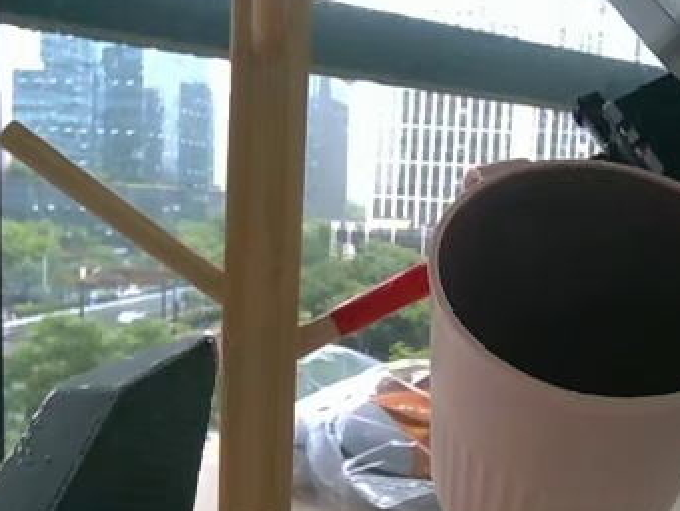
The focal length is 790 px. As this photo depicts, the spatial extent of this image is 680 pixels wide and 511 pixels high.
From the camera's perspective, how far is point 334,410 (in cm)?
57.4

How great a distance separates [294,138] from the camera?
189 millimetres

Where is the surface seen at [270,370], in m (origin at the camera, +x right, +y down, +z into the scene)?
(-0.017, 0.028, 0.195)

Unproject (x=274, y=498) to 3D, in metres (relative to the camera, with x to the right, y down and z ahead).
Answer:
(-0.016, 0.061, 0.198)

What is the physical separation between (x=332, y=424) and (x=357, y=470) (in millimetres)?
54

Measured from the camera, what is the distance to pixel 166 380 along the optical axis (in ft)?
0.28

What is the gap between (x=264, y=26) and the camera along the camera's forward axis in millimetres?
181

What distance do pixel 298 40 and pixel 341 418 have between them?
1.305ft

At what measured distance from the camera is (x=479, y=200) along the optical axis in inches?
6.74

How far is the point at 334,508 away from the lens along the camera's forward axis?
21.51 inches

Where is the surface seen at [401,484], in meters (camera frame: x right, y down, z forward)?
(0.040, 0.146, 0.491)

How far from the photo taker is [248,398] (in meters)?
0.19

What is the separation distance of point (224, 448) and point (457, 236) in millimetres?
80

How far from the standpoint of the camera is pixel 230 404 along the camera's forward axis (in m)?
0.20

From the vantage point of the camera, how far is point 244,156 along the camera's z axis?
7.43 inches
